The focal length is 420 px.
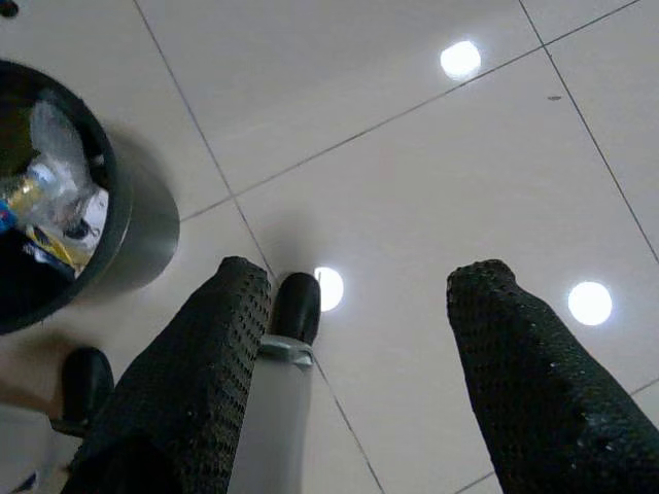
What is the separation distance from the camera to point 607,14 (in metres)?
0.69

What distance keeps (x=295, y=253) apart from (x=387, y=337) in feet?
0.63

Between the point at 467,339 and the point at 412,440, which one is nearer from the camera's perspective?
the point at 467,339

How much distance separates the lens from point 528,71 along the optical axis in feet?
2.23

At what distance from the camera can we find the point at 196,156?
25.00 inches

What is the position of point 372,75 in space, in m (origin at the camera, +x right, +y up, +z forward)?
(0.073, 0.266, 0.664)

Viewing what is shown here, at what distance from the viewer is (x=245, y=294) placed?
8.4 cm

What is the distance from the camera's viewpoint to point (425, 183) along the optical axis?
655 mm

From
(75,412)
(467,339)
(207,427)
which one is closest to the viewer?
(207,427)

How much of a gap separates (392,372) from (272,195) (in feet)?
1.08

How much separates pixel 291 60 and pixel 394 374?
518mm

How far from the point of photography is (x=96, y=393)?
580mm

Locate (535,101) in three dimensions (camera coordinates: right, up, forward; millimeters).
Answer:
(346, 231, 679)

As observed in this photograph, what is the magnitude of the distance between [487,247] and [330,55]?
1.302ft

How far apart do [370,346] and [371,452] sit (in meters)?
0.16

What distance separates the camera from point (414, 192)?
65.2 centimetres

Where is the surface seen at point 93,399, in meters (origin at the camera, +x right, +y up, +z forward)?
(-0.328, -0.224, 0.577)

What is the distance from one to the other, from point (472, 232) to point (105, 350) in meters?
0.59

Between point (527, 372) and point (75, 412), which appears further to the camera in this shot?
point (75, 412)

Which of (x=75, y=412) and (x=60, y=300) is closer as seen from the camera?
(x=60, y=300)

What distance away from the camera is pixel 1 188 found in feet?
1.52

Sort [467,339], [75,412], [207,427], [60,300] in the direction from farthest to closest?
[75,412]
[60,300]
[467,339]
[207,427]

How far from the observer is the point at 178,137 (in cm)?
63.5
